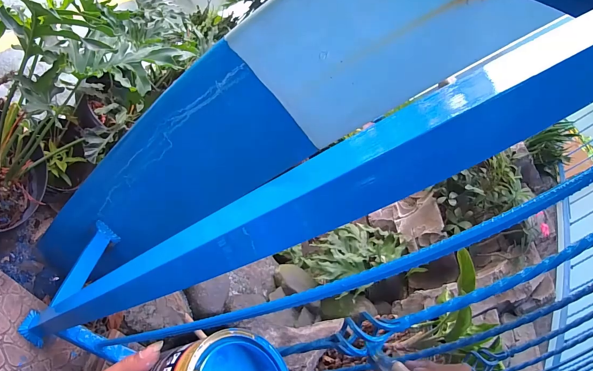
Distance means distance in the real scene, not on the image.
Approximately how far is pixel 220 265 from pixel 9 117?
70.2cm

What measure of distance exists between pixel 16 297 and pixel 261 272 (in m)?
1.014

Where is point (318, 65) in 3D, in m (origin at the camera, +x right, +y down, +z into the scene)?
(0.035, -0.164, 0.430)

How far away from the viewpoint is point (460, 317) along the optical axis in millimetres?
722

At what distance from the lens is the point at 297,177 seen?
0.221 m

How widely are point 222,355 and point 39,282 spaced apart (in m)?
0.921

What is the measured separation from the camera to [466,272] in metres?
0.773

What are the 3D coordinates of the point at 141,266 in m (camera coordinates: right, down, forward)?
(-0.156, 0.081, 0.299)

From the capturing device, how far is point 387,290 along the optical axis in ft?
5.356

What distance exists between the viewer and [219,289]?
1.053 m

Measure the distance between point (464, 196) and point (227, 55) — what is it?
58.35 inches

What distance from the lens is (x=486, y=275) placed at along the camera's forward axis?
1239 mm

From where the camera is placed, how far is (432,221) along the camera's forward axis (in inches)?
62.53

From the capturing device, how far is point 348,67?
43.4 centimetres

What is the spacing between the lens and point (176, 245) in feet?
0.897

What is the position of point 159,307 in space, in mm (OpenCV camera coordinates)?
(-393, 354, 852)
